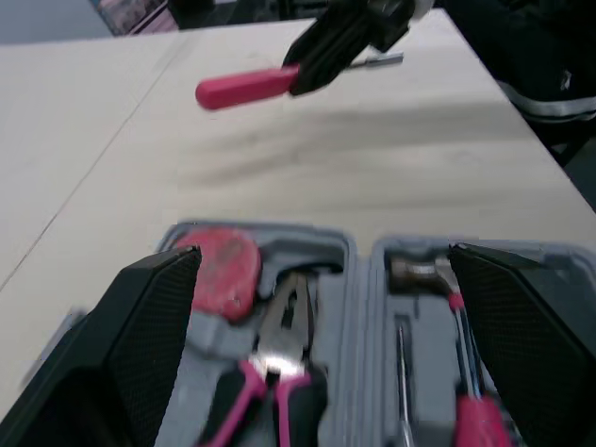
<question>What's the depth of the pliers at (280, 352) in this frame in mm?</question>
<answer>Roughly 182 mm.</answer>
<question>Find the distance between the point at (550, 181) and the camera. Measure in mm.</question>
<answer>268 mm from the camera.</answer>
<question>Depth-wise, which is further back, the point at (353, 394) or the point at (507, 276)?</question>
<answer>Looks like the point at (353, 394).</answer>
<question>Which of the point at (122, 320) and the point at (458, 166) is the camera farther from?</question>
<answer>It would be the point at (458, 166).</answer>
